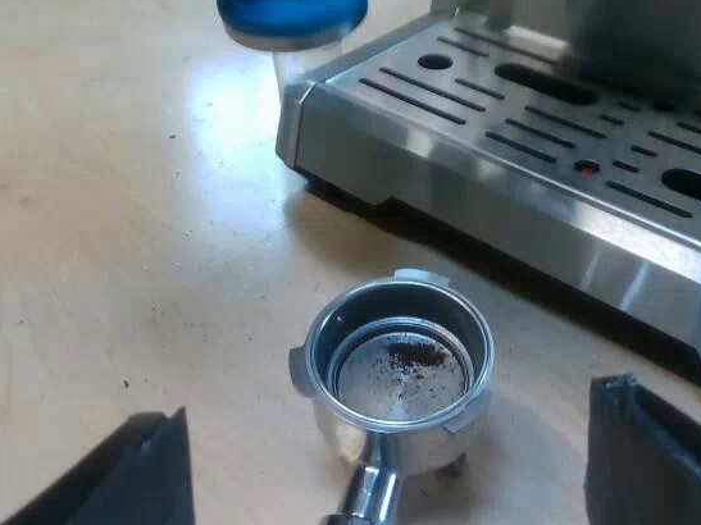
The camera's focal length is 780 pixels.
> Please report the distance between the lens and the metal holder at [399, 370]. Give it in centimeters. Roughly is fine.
26cm
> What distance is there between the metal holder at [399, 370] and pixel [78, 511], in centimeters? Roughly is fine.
19cm
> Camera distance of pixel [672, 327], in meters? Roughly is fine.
0.30m
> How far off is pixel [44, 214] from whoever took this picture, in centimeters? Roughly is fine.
42cm
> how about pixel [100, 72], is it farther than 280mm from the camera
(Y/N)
Y
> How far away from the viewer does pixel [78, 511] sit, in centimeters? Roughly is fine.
8cm
